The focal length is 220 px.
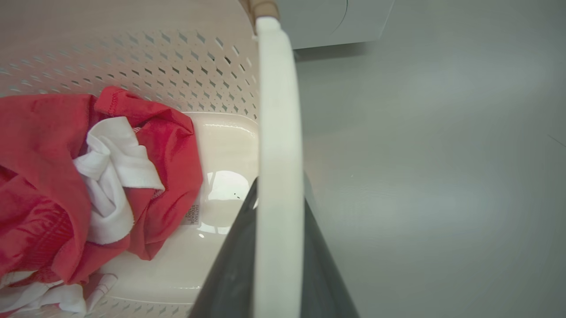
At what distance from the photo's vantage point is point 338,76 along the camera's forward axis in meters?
0.24

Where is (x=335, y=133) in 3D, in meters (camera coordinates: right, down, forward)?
(0.054, -0.046, 0.228)

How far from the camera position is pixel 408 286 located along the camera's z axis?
196 mm

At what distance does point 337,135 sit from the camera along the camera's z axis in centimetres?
22.7

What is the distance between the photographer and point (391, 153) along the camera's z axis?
8.56 inches

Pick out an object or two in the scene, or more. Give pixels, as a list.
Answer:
- floor [442, 176]

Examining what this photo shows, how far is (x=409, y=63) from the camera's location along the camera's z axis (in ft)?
0.77

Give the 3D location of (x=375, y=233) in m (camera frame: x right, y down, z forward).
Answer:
(0.088, 0.053, 0.207)

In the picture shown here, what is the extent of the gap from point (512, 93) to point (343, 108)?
0.18 metres

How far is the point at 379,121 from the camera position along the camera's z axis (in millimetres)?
224

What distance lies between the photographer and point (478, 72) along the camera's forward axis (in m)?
0.23

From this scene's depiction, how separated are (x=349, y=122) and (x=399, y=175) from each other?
74mm

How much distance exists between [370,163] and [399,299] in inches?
5.03

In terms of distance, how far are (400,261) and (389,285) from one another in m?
0.02

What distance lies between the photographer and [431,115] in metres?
0.22
